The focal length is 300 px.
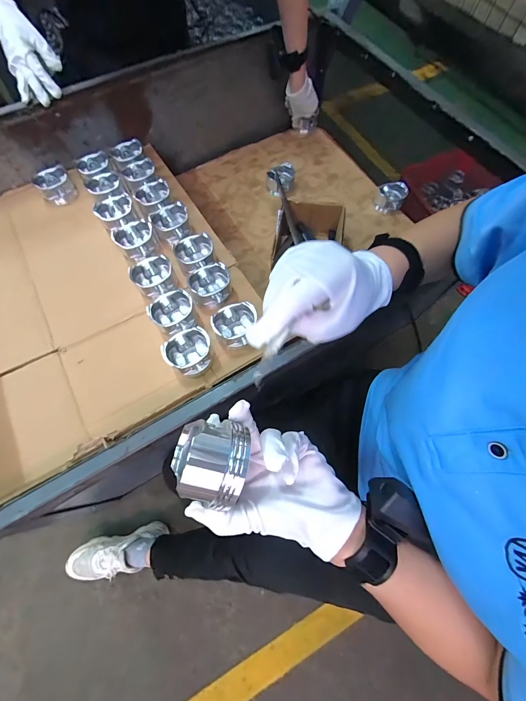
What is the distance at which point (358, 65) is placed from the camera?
2.369ft

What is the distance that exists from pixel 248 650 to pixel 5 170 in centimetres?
132.9

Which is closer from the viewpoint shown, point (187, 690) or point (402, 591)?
point (402, 591)

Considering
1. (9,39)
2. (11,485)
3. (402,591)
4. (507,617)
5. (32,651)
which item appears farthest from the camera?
(32,651)

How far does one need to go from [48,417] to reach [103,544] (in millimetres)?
569

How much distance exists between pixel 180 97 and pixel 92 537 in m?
1.209

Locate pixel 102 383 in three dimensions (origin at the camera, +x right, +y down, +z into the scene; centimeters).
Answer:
(-27.5, 5.7, 52.1)

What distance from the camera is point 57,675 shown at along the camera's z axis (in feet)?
2.451

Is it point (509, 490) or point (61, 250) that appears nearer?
point (509, 490)

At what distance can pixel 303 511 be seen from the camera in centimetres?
26.2

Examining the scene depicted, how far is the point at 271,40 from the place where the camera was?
26.67 inches

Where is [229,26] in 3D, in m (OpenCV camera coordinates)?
(-0.133, -1.288, 1.207)

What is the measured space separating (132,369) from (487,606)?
1.705 feet

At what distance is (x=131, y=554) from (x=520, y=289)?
988 mm

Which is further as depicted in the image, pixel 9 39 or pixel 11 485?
pixel 9 39

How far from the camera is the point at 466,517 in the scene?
9.06 inches

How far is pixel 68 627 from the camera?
796 mm

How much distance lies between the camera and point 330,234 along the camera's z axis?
75.7cm

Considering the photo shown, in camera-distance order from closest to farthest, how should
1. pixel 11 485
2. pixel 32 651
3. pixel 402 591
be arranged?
pixel 402 591, pixel 11 485, pixel 32 651

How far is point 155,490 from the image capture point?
0.975 metres

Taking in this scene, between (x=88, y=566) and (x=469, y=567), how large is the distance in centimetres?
94.7

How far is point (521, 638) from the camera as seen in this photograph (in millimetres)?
187

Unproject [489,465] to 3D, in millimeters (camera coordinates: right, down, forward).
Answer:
(163, 83, 219)
